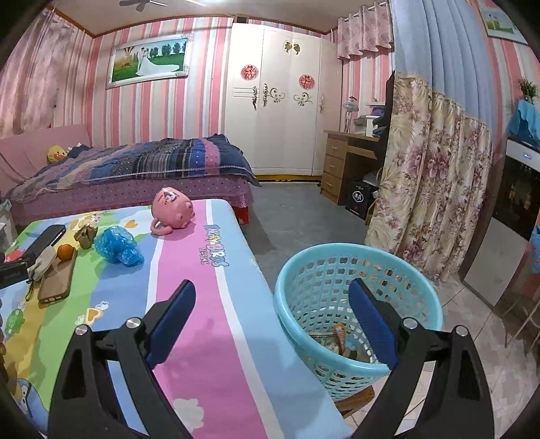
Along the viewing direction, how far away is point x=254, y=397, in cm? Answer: 14
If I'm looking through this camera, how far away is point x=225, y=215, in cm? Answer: 48
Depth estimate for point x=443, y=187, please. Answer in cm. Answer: 63
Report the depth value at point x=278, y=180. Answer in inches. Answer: 108
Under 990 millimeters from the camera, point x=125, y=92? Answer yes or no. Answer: no
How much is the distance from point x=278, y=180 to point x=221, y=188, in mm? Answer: 1680
